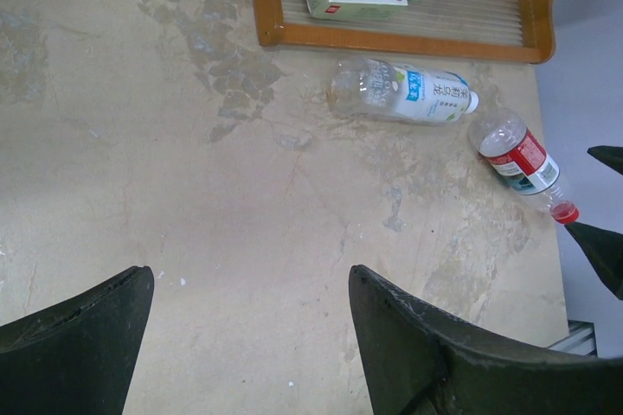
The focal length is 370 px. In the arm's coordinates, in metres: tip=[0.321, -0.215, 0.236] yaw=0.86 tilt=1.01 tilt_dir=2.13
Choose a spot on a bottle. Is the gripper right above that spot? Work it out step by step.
Bottle: pixel (378, 90)
Where the gripper would land: (157, 257)
Gap right in the image ≈ 0.207 m
Gap up in the image ≈ 0.175 m
Image right, in the arm's axes = (cos(yaw), sin(yaw)) = (cos(0.86), sin(0.86)) = (0.652, 0.758)
Image up, in the arm's axes = (-sin(yaw), cos(yaw)) = (-0.758, 0.652)
Move = gap right × image right + gap up × image up = 0.207 × (0.652, 0.758) + 0.175 × (-0.758, 0.652) = (0.002, 0.271) m
Goal = tip + move = (0.321, -0.215) + (0.002, 0.271) = (0.323, 0.056) m
Length of the move = √(0.002² + 0.271²) = 0.271 m
Lined up (within 0.02 m)? 0.271 ≥ 0.02, so no
